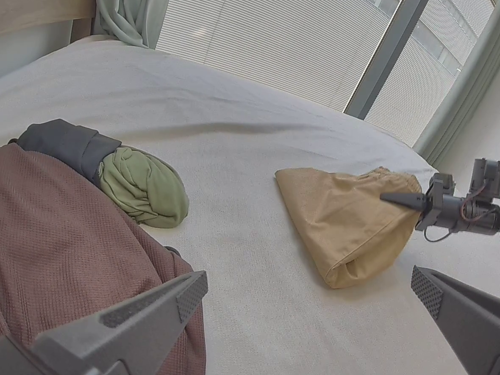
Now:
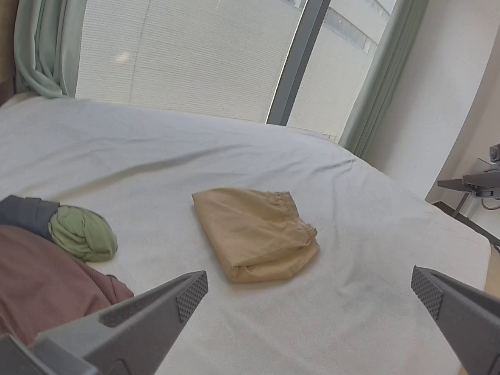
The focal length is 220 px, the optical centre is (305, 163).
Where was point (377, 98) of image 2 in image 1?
[460, 110]
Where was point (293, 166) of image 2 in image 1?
[378, 162]
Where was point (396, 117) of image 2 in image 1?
[476, 134]
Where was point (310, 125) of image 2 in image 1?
[387, 124]
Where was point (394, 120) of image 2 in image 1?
[473, 138]
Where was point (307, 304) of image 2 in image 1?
[407, 327]
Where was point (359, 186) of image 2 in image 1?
hidden
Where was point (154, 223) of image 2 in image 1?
[235, 191]
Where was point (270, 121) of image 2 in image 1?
[347, 112]
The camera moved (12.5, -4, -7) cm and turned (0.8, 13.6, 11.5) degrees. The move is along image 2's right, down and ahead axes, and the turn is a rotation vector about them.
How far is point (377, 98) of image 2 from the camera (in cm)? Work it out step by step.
Match in image 1: (460, 110)
Lens distortion: too large to triangulate
Depth by eye ~ 198.3 cm
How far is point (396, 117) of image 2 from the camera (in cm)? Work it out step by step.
Match in image 1: (476, 134)
Lens distortion: too large to triangulate
Depth by eye ~ 205.6 cm
